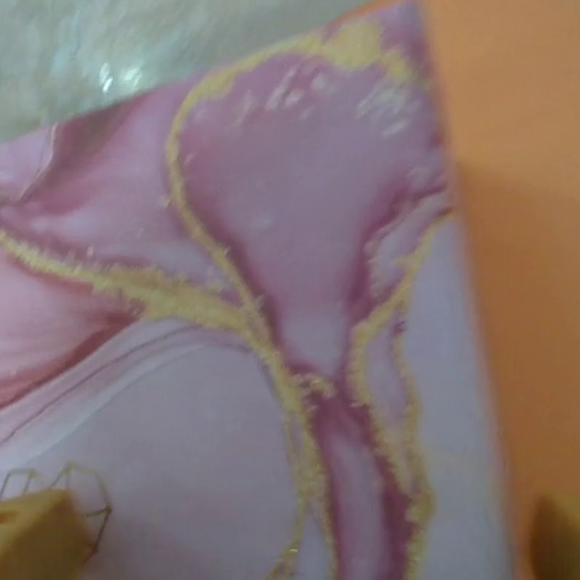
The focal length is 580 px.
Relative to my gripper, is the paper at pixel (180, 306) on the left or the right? Left.
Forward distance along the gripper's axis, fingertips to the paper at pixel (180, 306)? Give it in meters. 0.016 m.
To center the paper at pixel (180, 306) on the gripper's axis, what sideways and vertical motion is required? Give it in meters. Left by 0.020 m / up by 0.031 m.
